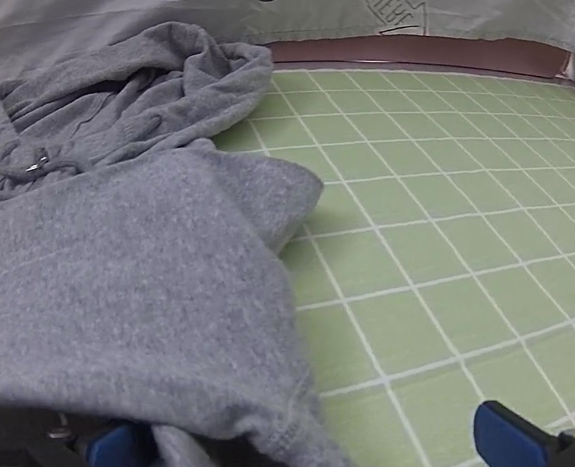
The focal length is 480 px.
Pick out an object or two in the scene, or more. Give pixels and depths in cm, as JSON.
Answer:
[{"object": "green checked bed sheet", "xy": [539, 239], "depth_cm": 27.9}, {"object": "crumpled hood", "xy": [158, 95], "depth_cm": 35.0}]

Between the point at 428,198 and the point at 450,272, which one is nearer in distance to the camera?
the point at 450,272

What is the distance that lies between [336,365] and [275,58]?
0.349 metres

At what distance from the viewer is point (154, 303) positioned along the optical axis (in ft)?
0.565

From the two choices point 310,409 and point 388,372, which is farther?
point 388,372

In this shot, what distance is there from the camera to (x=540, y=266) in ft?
0.850

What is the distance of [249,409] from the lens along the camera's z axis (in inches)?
5.47

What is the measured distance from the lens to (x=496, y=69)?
53.7 centimetres

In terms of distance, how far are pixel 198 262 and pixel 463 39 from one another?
18.10 inches

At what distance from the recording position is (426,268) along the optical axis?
24.9cm

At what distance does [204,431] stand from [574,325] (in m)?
0.201

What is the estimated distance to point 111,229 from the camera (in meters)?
0.199

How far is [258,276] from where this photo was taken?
179 mm

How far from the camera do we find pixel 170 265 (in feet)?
0.600

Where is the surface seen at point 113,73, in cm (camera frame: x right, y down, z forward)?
(-14.0, -13.1, 35.8)

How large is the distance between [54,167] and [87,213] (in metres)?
0.076

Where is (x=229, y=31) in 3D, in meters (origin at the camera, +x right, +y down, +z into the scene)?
(-0.055, -0.186, 0.417)

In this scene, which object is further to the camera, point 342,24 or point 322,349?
point 342,24
